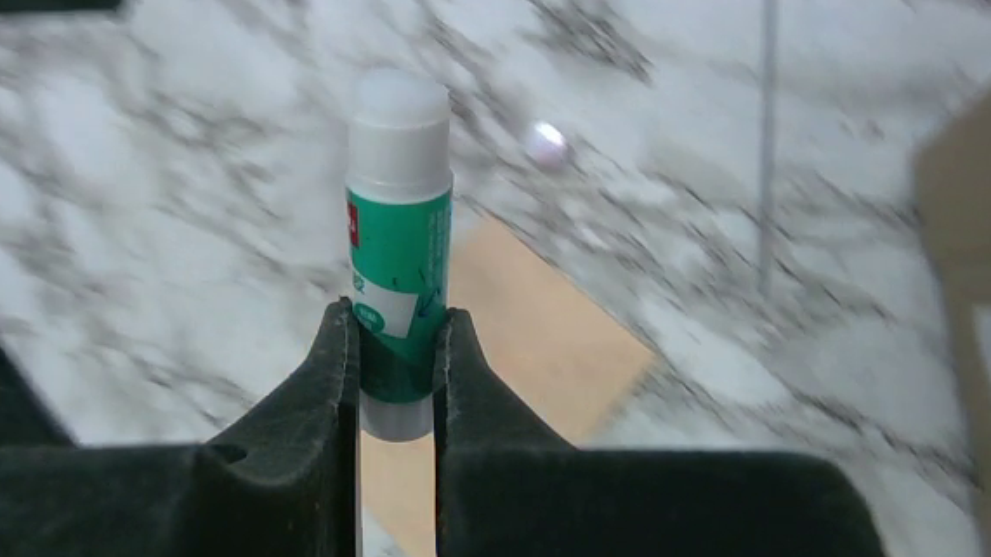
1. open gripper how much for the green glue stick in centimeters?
1.8 cm
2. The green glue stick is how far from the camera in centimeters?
11.5 cm
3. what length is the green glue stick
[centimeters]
7.4 cm
